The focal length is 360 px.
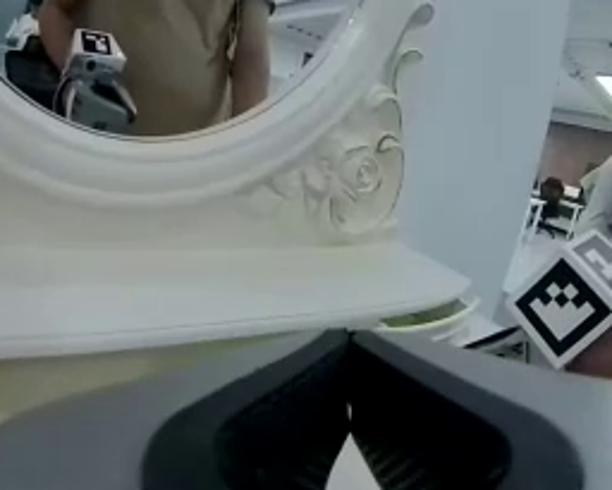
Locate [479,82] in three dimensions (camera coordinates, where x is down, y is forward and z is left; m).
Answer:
(-0.269, 0.525, -0.296)

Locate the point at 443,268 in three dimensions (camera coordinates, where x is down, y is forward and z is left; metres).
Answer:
(0.036, 0.458, -0.178)

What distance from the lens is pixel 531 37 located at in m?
0.586

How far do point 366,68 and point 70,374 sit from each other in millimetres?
406

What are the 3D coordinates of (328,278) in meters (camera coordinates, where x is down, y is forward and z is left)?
(0.034, 0.368, -0.022)

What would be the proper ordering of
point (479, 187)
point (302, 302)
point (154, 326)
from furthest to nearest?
1. point (479, 187)
2. point (302, 302)
3. point (154, 326)

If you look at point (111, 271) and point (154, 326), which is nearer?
point (154, 326)

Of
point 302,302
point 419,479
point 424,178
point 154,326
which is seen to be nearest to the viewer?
point 419,479

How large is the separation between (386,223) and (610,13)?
3.353 m

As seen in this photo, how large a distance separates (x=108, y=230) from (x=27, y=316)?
0.111 metres

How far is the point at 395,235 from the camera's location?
520mm

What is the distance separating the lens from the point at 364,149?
0.402m

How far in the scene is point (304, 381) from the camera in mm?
88

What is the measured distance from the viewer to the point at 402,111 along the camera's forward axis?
42.4cm

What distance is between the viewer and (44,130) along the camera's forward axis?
0.235 meters

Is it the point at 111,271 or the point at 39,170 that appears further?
the point at 111,271

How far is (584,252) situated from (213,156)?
31.0cm

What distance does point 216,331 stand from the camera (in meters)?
0.261

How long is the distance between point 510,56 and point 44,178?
0.741m

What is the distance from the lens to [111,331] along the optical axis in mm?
225

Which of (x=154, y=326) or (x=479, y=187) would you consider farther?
(x=479, y=187)

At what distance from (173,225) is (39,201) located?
11.7 centimetres

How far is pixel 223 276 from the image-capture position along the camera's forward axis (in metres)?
0.330
